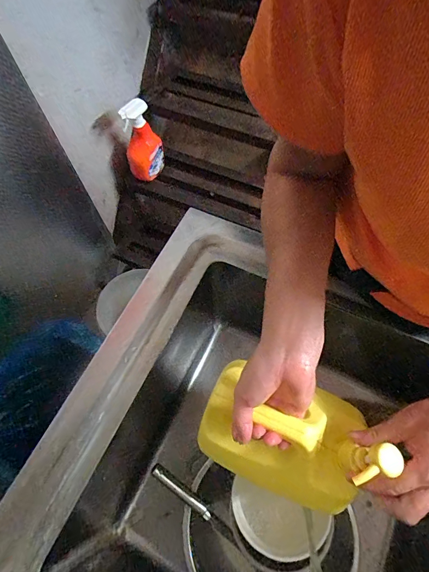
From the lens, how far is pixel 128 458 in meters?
0.66

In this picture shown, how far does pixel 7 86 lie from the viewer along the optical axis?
29.87 inches

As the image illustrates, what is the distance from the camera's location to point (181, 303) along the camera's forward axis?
51.2cm

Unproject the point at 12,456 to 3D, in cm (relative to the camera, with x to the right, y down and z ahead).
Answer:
(-47.2, 40.1, 80.1)

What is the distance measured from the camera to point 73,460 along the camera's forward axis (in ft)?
1.38

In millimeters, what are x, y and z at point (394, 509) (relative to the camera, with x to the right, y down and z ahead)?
(169, 210, 321)

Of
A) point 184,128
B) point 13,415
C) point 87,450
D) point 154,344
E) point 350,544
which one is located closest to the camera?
point 87,450

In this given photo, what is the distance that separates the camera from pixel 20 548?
0.38 metres

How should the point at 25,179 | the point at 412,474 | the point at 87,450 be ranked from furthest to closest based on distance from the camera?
the point at 25,179
the point at 87,450
the point at 412,474

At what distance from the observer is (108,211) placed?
134.2 cm

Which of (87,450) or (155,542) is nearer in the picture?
(87,450)

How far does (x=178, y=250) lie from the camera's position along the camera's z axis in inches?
21.30

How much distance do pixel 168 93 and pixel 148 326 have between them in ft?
2.88

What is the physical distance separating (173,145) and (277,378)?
1.04 metres

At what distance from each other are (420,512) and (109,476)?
0.52 m

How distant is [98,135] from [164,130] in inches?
8.43

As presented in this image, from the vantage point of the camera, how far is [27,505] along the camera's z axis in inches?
15.88

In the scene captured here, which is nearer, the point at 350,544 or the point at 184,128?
the point at 350,544

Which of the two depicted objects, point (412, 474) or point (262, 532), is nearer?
point (412, 474)

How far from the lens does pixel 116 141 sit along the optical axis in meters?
1.20

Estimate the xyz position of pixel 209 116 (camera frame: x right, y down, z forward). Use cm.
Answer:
(-1.8, -59.2, 119.1)

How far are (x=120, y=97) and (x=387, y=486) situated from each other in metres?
1.40

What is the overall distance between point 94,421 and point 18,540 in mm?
142
